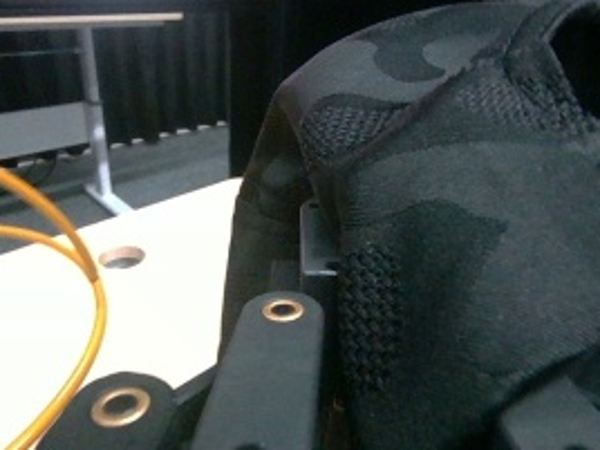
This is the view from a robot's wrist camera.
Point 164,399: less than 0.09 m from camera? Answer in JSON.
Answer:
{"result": true}
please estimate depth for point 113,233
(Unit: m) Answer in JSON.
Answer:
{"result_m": 0.575}
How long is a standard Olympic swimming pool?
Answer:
50 metres
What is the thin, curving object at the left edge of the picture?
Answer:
A yellow-orange cable
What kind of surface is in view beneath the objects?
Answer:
It is a pale, flat tabletop with a round hole in it.
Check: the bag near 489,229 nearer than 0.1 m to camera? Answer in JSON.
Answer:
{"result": true}
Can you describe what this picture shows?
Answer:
A dark camouflage-patterned fabric item sits close to the camera by black gripper parts, with a pale tabletop, a yellow-orange cable and another table behind.
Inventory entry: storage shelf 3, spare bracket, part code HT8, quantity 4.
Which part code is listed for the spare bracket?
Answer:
The part code listed is HT8.
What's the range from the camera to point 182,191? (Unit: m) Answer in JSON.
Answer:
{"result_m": 2.062}
